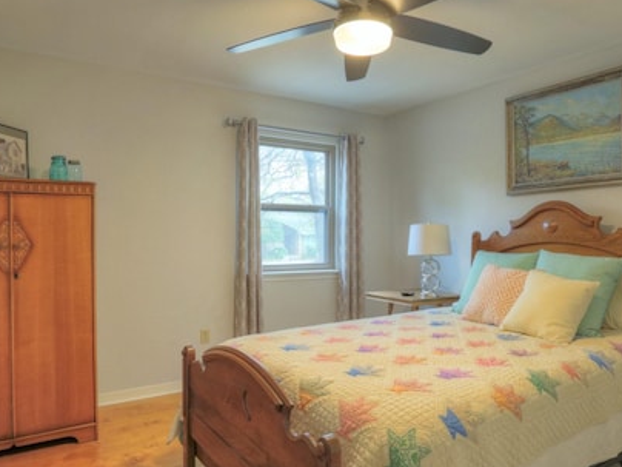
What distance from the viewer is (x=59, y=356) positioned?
2.96 m

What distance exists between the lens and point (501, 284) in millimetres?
2843

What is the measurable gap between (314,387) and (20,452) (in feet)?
6.85

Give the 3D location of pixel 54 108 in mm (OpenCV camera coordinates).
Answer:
(-1720, -847, 3483)

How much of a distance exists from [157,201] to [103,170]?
420 millimetres

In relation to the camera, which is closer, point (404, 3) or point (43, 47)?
point (404, 3)

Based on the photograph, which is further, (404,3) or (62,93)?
(62,93)

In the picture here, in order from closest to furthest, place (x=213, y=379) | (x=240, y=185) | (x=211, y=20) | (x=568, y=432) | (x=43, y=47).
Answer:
(x=568, y=432), (x=213, y=379), (x=211, y=20), (x=43, y=47), (x=240, y=185)

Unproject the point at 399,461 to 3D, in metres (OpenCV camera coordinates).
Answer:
(0.26, 0.65, 1.37)

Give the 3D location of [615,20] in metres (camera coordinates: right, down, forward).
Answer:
(1.72, -1.20, 2.59)

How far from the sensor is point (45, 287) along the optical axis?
2943 mm

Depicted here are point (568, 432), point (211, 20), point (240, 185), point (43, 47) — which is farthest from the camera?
point (240, 185)

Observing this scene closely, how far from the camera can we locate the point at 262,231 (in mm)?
4329

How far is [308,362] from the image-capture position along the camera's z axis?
2.02 m

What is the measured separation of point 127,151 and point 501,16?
2703 millimetres

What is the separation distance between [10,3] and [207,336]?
250 cm

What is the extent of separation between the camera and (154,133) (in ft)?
12.5

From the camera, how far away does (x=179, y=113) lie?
3896 mm

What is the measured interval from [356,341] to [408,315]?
2.62 feet

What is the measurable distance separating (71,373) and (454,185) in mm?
3117

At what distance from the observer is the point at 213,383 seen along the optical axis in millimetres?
2268

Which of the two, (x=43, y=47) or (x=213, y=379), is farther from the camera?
(x=43, y=47)

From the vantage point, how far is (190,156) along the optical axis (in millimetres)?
3932
